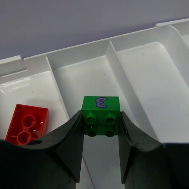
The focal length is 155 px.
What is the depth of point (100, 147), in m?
0.181
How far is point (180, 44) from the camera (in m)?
0.222
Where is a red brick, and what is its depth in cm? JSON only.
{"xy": [26, 124], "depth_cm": 15.7}
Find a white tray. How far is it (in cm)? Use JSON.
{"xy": [112, 47], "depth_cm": 19.5}
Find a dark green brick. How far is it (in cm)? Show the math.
Position in the image: (101, 116)
Edges: (101, 96), (101, 135)
Apparent span = 135 - 96 = 39 px
Actual span: about 3.5 cm
Depth = focal length * actual span / apparent span = 155 * 3.5 / 39 = 13.9 cm
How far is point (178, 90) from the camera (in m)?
0.228
